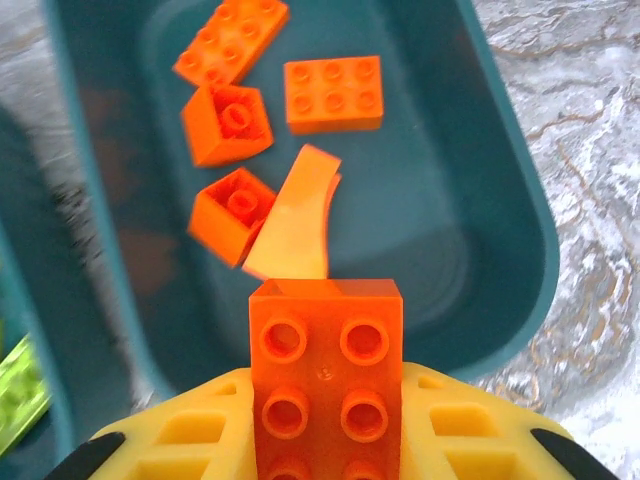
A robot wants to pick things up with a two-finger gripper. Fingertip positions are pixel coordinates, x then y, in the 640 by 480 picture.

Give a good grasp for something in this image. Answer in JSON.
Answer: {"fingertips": [[204, 69], [250, 189]]}

